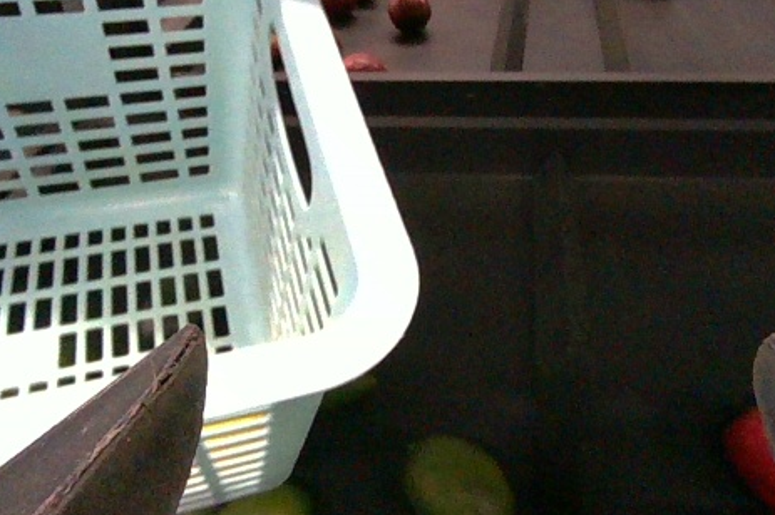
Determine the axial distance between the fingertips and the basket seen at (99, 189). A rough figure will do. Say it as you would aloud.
Twenty-nine centimetres

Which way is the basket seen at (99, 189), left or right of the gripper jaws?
Left

